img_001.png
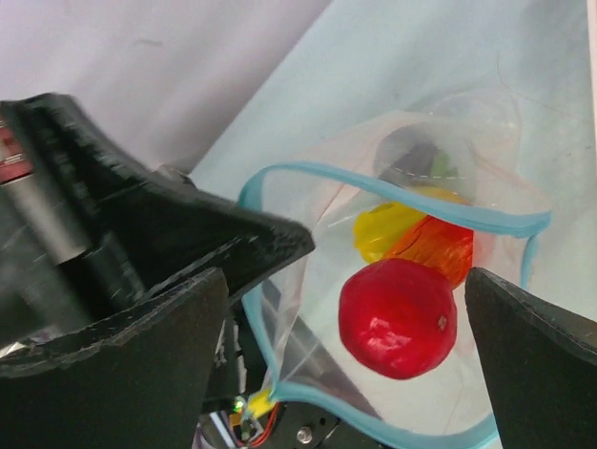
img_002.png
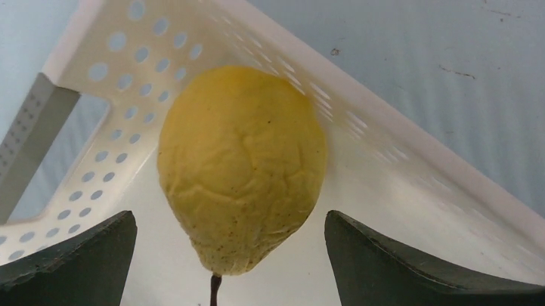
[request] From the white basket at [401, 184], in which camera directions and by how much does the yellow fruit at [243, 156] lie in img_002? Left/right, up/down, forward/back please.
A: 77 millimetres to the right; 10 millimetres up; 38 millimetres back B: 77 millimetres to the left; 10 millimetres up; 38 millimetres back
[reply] B
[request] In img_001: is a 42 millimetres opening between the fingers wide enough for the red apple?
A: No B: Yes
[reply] A
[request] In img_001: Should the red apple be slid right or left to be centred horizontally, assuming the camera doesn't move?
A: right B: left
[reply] B
